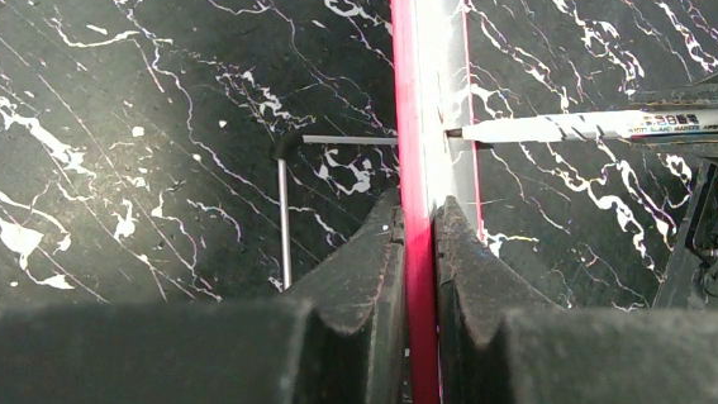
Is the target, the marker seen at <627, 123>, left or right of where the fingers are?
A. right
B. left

A

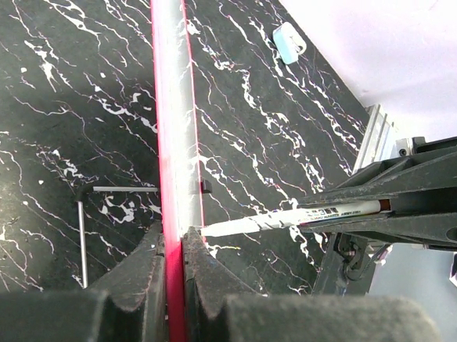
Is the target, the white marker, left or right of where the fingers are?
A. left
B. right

B

